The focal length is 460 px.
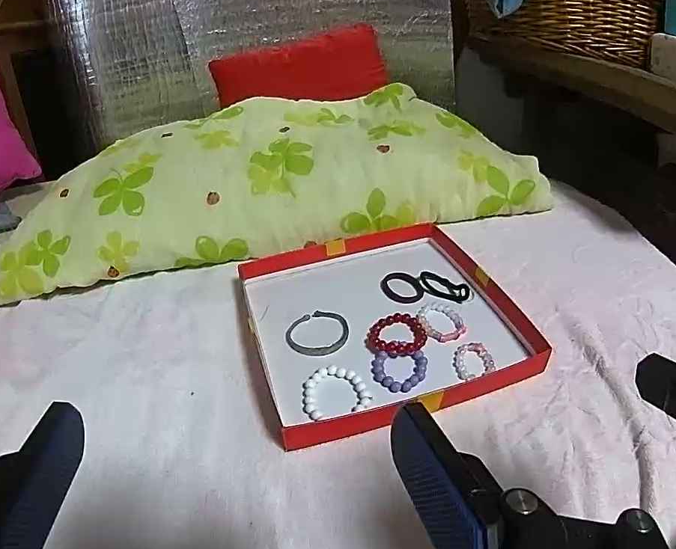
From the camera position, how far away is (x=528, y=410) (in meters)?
0.383

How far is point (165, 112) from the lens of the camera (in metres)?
1.072

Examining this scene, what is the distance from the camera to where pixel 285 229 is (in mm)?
614

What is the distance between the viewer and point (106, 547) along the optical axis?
0.896ft

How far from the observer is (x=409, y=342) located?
45.2 centimetres

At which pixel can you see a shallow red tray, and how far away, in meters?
(349,426), 0.361 meters

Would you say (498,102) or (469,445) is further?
(498,102)

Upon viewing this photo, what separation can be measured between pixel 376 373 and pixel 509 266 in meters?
0.270

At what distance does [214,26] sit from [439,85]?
1.932ft

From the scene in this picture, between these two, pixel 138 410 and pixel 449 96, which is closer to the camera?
pixel 138 410

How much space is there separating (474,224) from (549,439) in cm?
39.2

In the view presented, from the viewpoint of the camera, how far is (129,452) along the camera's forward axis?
353 mm

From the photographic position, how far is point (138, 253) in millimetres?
580

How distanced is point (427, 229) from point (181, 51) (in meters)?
0.793

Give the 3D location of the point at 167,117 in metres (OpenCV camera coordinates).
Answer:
(-0.425, -0.412, 1.079)

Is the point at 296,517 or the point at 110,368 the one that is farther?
the point at 110,368

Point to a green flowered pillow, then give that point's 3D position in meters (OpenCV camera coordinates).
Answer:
(272,176), at (-0.088, -0.137, 0.628)

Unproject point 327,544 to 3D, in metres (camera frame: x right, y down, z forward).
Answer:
(0.001, 0.193, 0.292)

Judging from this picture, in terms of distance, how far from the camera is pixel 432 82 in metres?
1.118

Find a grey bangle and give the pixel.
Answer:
(315,334)
